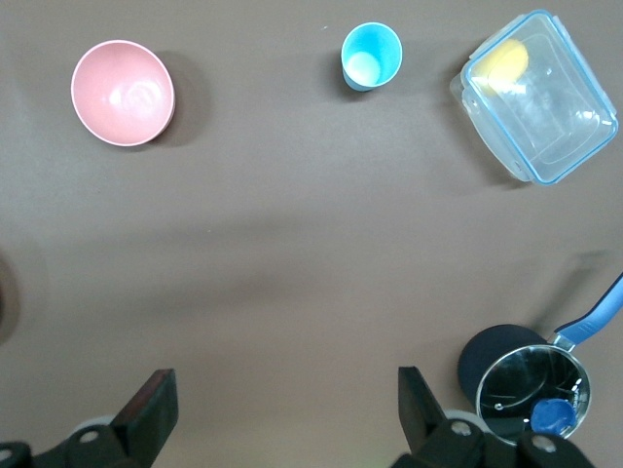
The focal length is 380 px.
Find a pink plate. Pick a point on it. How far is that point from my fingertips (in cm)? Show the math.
Where the fingertips would meet: at (289, 372), depth ≈ 16.4 cm
Pink plate: at (122, 85), depth ≈ 53.6 cm
Ahead = object depth − fingertip depth = 53.6 − 16.4 = 37.2 cm
Right of the fingertips ≈ -26.4 cm
Down from the fingertips ≈ -27.5 cm
Straight-line distance = √(ahead² + right² + down²) = √(37.2² + (-26.4)² + (-27.5)²) = 53.3 cm
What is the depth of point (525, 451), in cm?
9.4
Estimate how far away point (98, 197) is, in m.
0.57
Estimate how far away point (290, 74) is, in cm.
54.8
